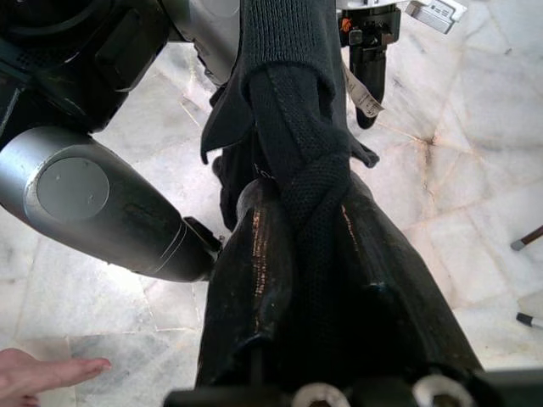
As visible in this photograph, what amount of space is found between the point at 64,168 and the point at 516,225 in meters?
1.14

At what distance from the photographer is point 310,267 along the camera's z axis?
0.214ft

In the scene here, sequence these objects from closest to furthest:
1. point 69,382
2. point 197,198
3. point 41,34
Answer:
point 41,34 → point 69,382 → point 197,198

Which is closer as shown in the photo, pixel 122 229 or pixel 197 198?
pixel 122 229

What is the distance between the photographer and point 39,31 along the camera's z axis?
0.725 feet

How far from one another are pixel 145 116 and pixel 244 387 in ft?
3.36

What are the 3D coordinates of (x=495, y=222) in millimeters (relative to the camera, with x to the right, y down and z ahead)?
(653, 70, 986)

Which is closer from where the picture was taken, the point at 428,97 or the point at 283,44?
the point at 283,44

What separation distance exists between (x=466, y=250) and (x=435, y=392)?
3.439ft

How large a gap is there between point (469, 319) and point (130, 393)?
0.89 meters

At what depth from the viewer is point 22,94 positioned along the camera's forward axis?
0.756 ft

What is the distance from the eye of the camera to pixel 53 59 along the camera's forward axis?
226mm

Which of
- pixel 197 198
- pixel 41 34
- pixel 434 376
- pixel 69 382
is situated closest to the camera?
pixel 434 376

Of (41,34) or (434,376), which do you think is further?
(41,34)

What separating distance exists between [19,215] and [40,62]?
0.10 meters

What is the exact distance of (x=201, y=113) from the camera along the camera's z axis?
39.24 inches

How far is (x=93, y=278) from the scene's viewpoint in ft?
2.88

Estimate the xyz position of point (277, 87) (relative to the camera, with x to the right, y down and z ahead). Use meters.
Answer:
(0.001, -0.025, 0.077)

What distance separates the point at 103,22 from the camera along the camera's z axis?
23.5 cm

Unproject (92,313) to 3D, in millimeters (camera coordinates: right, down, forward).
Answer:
(-446, 289, 859)

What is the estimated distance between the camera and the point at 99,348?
0.84 meters

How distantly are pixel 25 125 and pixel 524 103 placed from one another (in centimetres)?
131.8

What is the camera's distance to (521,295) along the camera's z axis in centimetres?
94.2
